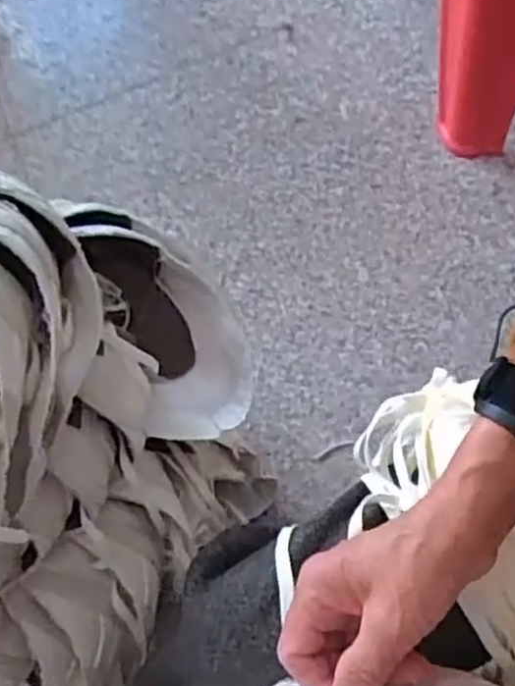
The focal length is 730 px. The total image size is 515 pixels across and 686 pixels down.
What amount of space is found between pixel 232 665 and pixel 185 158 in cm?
80.3

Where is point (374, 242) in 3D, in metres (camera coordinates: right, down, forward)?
(0.155, -0.122, 0.964)

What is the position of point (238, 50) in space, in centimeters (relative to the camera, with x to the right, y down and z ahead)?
(-1.4, -38.9, 111.3)

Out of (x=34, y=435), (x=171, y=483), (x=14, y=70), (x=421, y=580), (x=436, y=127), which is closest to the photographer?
(x=421, y=580)

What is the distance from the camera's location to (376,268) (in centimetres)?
95.2

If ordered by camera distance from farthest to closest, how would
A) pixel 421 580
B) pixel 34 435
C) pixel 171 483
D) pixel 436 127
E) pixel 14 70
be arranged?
1. pixel 14 70
2. pixel 436 127
3. pixel 171 483
4. pixel 34 435
5. pixel 421 580

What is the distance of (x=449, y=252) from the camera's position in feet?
3.081

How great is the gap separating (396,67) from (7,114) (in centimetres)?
54.1

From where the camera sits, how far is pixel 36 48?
1178 millimetres

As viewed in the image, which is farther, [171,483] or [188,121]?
[188,121]

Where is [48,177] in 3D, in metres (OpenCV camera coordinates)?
(-0.272, -0.212, 1.115)

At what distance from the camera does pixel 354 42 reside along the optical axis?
108.3cm

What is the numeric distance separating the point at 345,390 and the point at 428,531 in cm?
57.9

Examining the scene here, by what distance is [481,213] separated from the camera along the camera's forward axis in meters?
0.954

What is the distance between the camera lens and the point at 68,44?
1.171 meters

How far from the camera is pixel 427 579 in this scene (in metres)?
0.317

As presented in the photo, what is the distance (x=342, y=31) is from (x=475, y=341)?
0.482 meters

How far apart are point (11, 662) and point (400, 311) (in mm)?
582

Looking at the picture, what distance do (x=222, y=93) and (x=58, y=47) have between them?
0.811 feet

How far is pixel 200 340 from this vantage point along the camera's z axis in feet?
2.103

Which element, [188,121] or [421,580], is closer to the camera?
[421,580]

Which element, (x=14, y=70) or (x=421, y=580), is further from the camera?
(x=14, y=70)

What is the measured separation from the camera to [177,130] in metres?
1.090
